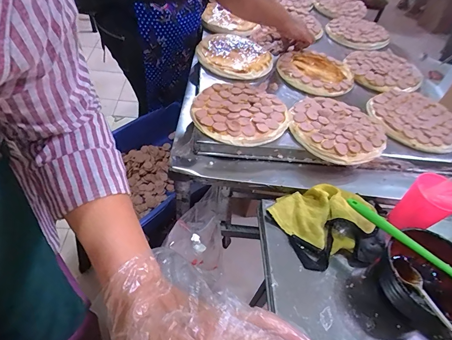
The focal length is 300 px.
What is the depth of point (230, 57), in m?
0.757
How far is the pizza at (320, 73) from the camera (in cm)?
77.8
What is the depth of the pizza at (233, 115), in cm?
61.5
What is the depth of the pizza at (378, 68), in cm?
83.3
